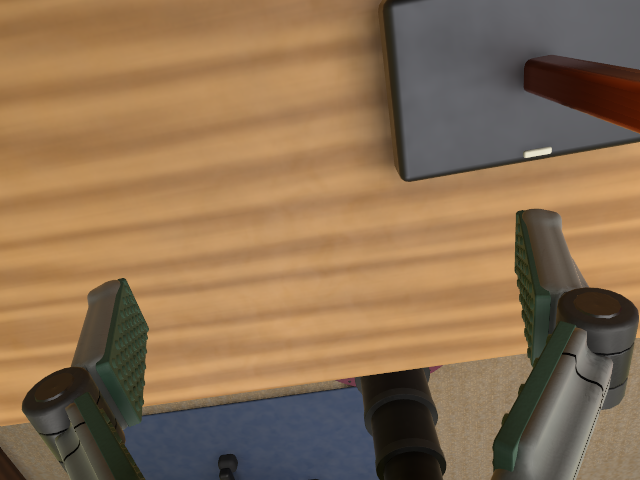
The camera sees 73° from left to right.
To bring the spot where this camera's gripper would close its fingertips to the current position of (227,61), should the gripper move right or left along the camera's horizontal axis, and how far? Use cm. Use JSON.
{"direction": "left", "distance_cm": 7.6}

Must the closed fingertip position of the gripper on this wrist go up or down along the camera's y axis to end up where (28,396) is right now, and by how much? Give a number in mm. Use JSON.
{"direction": "down", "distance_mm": 27}

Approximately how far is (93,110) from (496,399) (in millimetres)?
1659

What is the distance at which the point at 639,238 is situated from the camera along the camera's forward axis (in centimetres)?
43.0

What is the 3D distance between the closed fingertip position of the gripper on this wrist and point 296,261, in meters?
0.28

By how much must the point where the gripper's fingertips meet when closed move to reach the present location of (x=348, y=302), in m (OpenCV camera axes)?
(0.031, 0.056, 0.307)

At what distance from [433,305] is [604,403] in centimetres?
37.1

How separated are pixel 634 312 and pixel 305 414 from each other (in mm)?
1654

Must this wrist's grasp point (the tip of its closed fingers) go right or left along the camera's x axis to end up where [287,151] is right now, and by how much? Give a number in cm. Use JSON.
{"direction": "left", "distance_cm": 2.9}

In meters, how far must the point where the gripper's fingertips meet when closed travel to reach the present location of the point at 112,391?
0.08

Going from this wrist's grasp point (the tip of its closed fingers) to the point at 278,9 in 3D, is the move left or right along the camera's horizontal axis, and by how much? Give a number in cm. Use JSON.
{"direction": "left", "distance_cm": 3.2}

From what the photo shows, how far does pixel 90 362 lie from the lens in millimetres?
115

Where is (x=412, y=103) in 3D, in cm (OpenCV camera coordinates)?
(7.1, -10.5, 32.9)

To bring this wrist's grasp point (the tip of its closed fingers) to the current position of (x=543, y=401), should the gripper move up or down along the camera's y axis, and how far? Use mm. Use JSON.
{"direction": "down", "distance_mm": 18}

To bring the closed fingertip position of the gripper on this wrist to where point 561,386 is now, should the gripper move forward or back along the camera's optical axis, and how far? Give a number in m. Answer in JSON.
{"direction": "back", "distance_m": 0.076}

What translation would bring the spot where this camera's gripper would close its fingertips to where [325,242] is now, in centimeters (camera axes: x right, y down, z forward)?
(0.5, -1.0, 27.2)

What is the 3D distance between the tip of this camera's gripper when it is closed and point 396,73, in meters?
0.22

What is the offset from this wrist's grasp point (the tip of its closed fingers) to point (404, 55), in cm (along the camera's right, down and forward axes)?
(6.2, -14.7, 15.6)

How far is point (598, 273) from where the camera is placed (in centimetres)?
44.9

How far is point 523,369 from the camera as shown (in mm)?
1535
